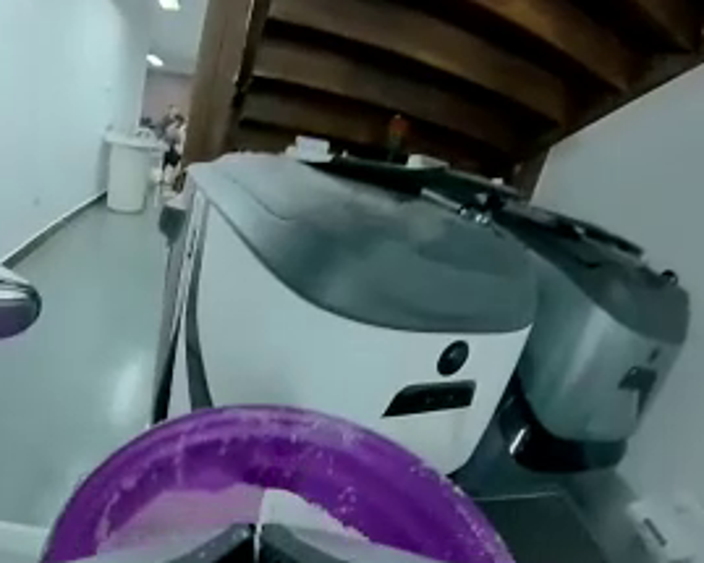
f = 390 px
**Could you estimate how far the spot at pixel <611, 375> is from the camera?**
0.821 m

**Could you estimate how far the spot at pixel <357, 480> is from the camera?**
0.171 m

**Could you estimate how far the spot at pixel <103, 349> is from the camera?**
1.690 m

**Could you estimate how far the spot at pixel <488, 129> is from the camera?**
1.616 m

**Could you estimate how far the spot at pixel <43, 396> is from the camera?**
1.273 m

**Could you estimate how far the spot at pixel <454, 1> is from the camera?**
1.030 m

